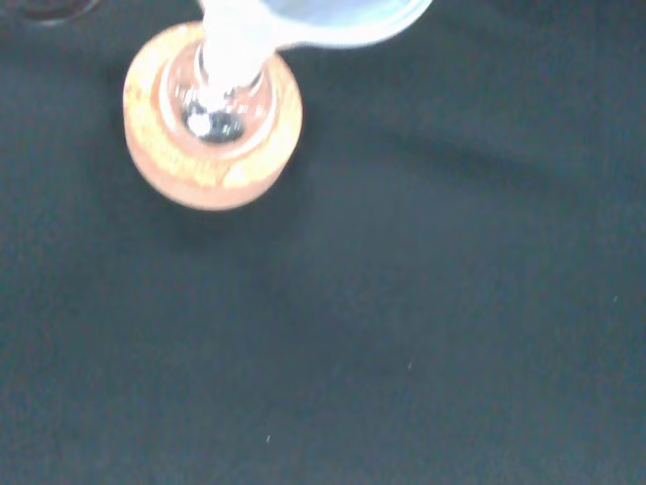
**Is the spot at pixel (286, 457) further away from the camera than the spot at pixel (480, 233)? Reply YES or NO.**
NO

**Is the spot at pixel (570, 462) further away from the camera than the spot at pixel (598, 161)? Reply YES or NO.**
NO

**Is the black-cloth desk located at (424, 303) further away from the camera than the spot at pixel (218, 139)? Reply YES or NO.**
YES

**What distance separates the spot at pixel (340, 206) from the camera in cm?**
approximately 31.5 centimeters

**What's the camera depth reading for the spot at pixel (294, 335) in cm?**
approximately 29.3 centimeters

**How far off is the black-cloth desk located at (424, 303) from the spot at pixel (598, 161) in cm?**
approximately 14.7 centimeters

